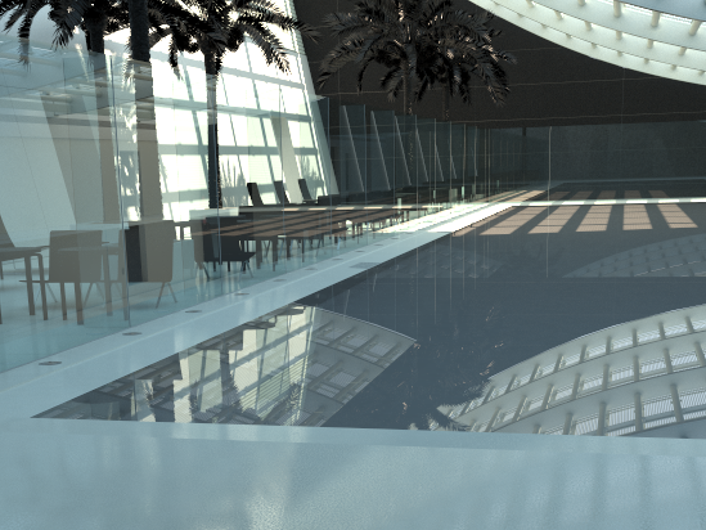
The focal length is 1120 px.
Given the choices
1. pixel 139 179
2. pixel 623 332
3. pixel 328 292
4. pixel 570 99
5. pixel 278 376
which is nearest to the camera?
pixel 278 376

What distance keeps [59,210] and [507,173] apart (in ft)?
111

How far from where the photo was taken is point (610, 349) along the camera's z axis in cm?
972

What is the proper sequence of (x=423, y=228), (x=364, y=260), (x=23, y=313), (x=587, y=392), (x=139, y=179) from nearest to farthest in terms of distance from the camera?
1. (x=587, y=392)
2. (x=23, y=313)
3. (x=139, y=179)
4. (x=364, y=260)
5. (x=423, y=228)

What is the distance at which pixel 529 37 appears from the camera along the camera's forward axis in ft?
143

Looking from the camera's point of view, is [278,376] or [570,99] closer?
[278,376]

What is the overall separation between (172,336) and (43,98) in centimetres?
254

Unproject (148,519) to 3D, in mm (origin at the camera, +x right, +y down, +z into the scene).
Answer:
(-940, 1156, 5013)

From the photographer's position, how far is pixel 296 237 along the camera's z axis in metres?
17.6

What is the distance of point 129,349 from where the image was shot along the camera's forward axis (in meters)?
10.2

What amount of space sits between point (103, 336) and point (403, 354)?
3.09 m

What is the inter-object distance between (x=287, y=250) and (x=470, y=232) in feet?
33.5

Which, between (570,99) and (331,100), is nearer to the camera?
(331,100)

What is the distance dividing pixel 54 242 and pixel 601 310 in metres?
5.79

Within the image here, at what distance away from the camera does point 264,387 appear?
27.4 feet

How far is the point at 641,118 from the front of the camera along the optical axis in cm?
4280

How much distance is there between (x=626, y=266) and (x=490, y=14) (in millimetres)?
24587

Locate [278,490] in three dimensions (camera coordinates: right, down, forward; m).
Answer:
(-0.37, 1.11, 5.44)

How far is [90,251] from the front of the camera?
35.1ft

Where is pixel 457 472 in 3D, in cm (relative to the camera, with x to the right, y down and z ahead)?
(54, 106, 571)

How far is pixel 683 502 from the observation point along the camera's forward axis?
513 cm

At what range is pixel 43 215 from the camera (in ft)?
32.2

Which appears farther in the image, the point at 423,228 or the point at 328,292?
the point at 423,228
